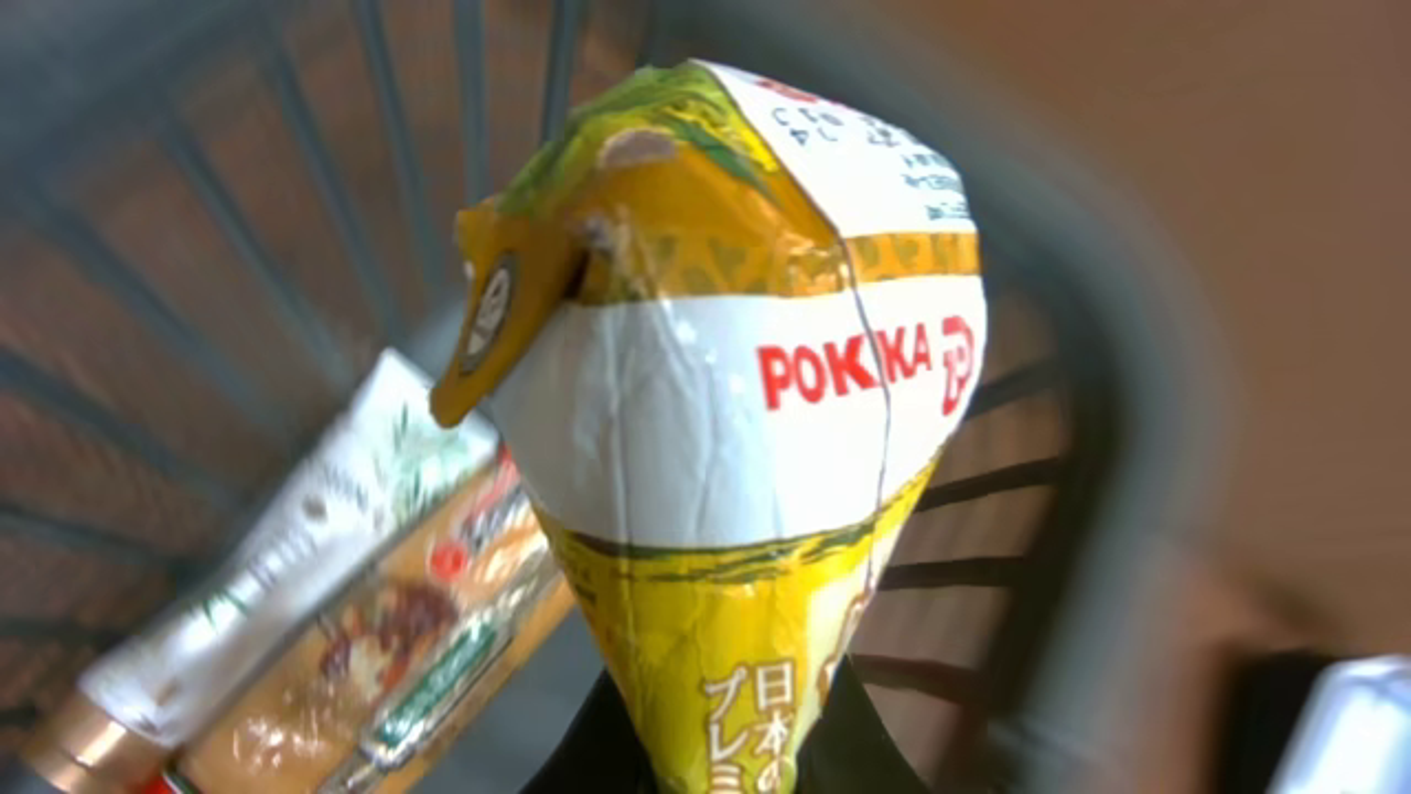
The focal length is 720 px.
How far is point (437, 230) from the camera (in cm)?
35.0
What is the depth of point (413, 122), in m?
0.286
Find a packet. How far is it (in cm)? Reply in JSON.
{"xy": [722, 334], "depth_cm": 5.6}
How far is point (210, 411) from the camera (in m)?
0.283
